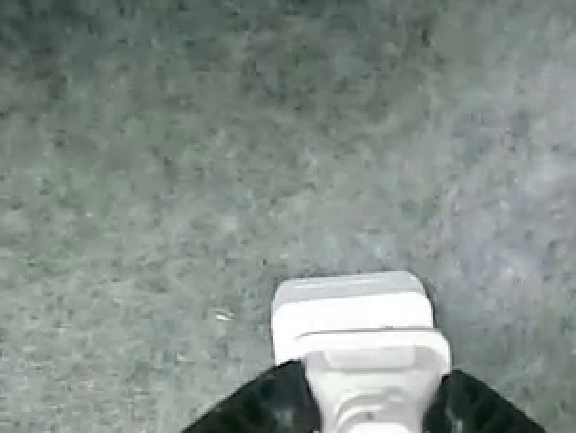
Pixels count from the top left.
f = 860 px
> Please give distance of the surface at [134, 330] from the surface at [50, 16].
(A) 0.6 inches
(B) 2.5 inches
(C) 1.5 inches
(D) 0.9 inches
B
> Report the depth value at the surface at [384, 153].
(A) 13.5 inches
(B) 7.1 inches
B
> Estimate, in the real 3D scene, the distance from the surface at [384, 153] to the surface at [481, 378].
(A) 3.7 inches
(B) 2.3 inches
B
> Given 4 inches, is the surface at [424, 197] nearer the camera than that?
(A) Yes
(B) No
B
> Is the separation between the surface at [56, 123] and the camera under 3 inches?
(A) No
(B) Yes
A
